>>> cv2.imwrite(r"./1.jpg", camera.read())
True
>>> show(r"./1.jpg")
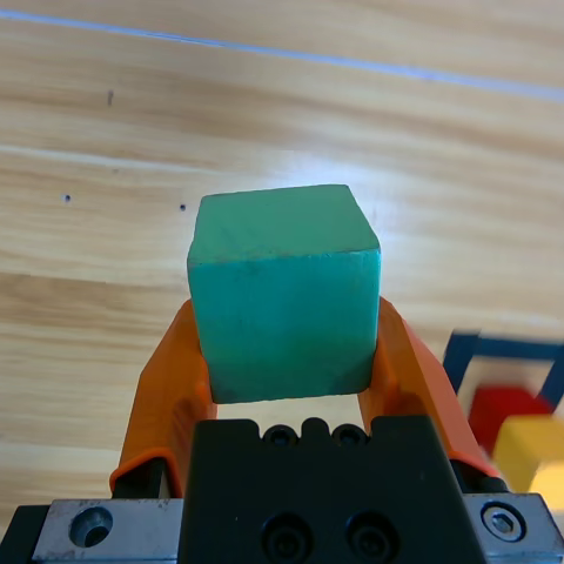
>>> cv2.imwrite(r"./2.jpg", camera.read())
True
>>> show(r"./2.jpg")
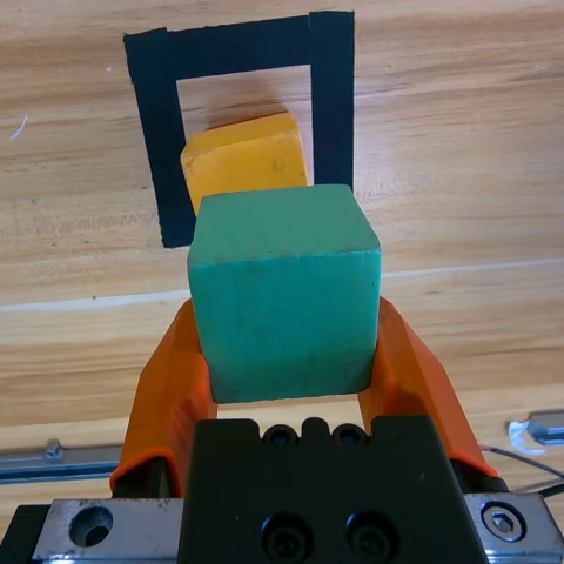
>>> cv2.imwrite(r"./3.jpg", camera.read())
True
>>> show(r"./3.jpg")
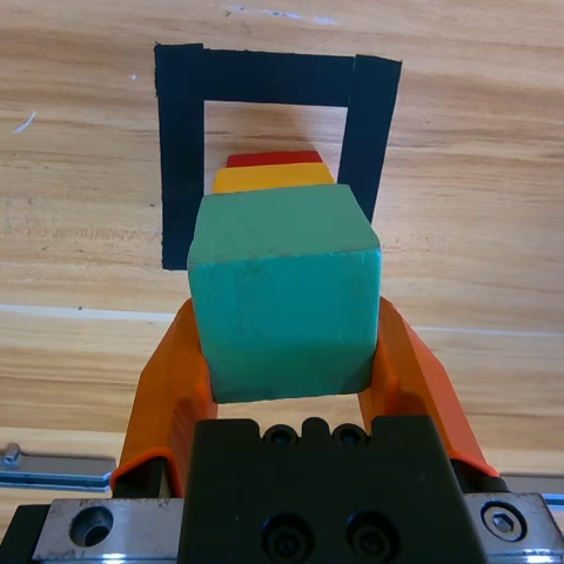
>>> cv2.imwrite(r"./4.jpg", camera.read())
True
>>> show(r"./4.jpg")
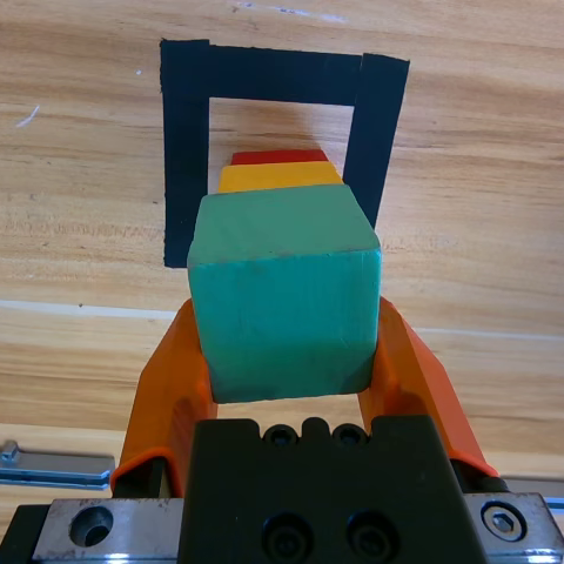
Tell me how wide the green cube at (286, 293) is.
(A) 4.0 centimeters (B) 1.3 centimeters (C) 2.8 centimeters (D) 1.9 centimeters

(A)

